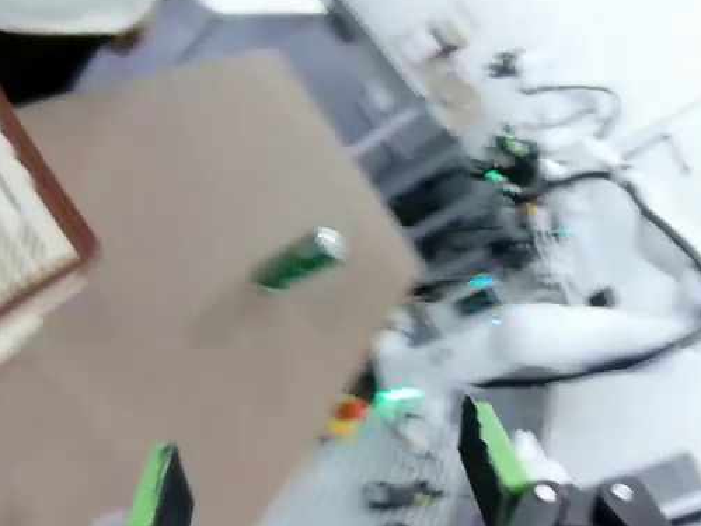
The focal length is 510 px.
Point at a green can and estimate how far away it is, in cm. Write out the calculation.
Pixel: (300, 258)
Edge pixels: (291, 243), (307, 276)
Apparent size = sqrt((307 - 291)**2 + (276 - 243)**2) = 37 px
True size ~ 4.9 cm
Depth = focal length * true size / apparent size = 510 * 4.9 / 37 = 67.5 cm
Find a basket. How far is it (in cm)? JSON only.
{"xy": [9, 171], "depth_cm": 32.4}
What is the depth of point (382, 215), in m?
1.083
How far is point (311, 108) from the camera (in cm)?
105.1
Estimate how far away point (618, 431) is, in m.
3.112
